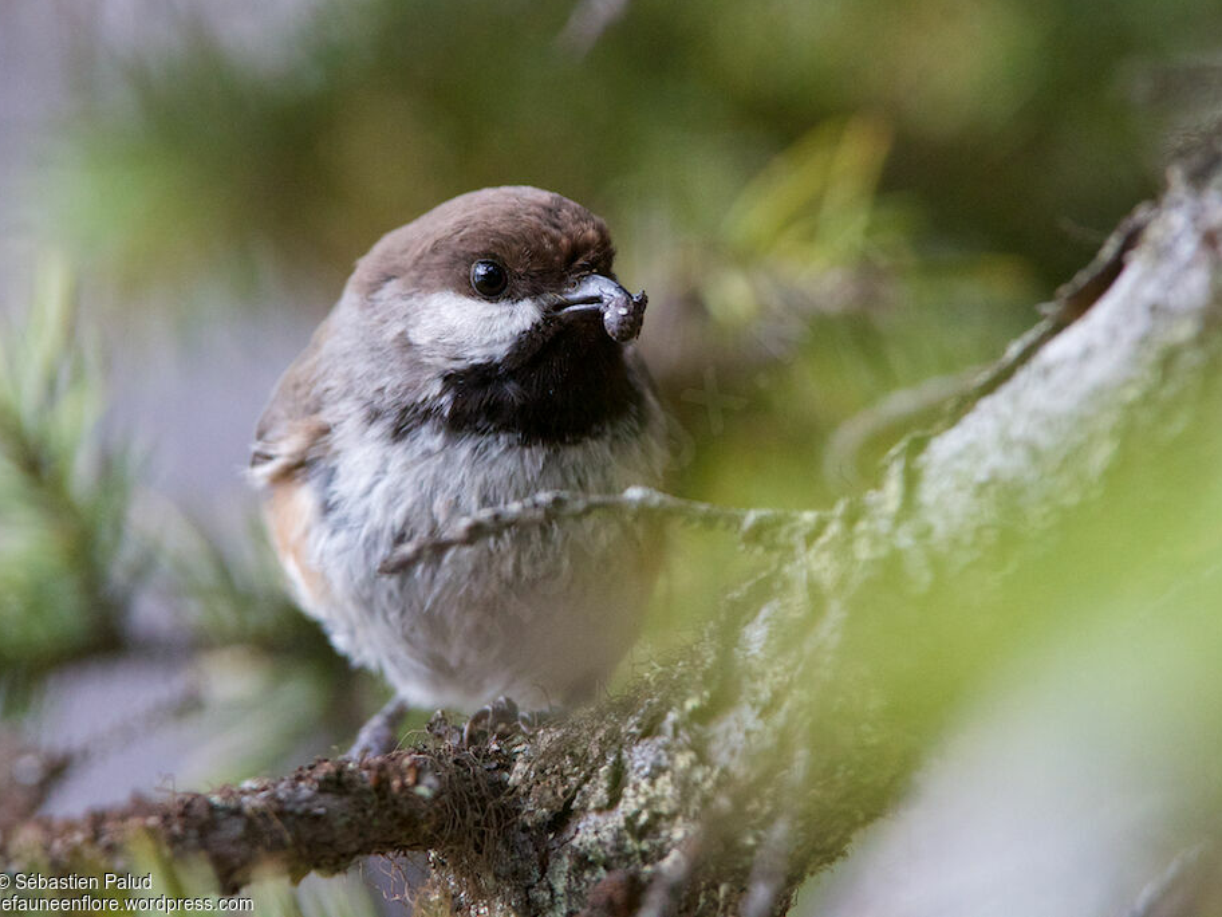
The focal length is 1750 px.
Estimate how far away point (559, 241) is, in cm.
24.6
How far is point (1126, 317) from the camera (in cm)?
18.7
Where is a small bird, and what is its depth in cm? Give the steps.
Position in the image: (464, 437)
Edges: (452, 705), (489, 191)
Apparent size = sqrt((489 - 452)**2 + (705 - 191)**2) = 515 px
Physical size ~ 7.5 cm
Depth = focal length * physical size / apparent size = 1750 * 7.5 / 515 = 25.5 cm
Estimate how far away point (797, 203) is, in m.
0.283
